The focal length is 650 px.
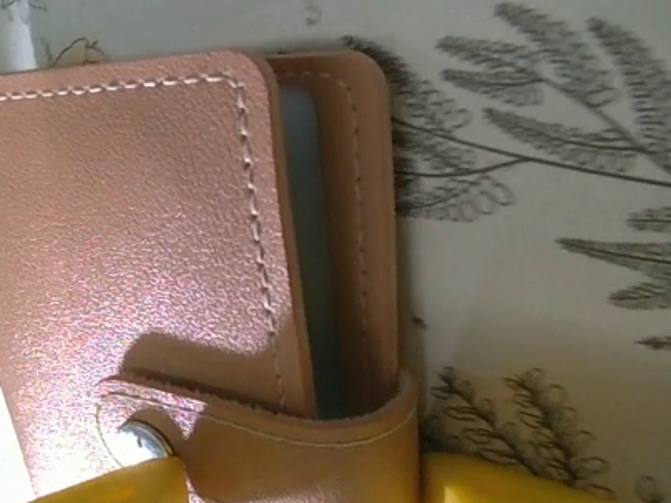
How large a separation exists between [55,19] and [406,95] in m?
0.063

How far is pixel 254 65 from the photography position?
0.067 meters

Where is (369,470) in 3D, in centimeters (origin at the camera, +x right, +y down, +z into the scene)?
(0.4, 2.6, 7.9)

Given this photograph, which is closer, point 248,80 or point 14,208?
point 248,80

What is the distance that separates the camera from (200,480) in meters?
0.091

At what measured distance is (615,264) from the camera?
7.2 cm

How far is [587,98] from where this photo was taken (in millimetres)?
68

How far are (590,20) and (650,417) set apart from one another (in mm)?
44

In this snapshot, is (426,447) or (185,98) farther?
(426,447)

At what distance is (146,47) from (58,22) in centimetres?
2.0

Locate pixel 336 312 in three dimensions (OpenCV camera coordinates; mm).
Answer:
(0, 8, 86)

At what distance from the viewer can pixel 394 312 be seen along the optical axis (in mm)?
84

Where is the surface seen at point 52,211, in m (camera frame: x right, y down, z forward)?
(-0.040, -0.006, 0.090)

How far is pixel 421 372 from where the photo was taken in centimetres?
9.0

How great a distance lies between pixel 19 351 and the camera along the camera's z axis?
10.9 cm

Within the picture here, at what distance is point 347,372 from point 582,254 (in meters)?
0.034

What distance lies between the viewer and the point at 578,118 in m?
0.069

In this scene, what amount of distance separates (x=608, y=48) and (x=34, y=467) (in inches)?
4.62

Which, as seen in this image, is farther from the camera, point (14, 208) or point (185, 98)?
point (14, 208)

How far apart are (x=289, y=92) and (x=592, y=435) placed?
0.055 meters

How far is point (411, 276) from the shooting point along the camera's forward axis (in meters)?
0.085
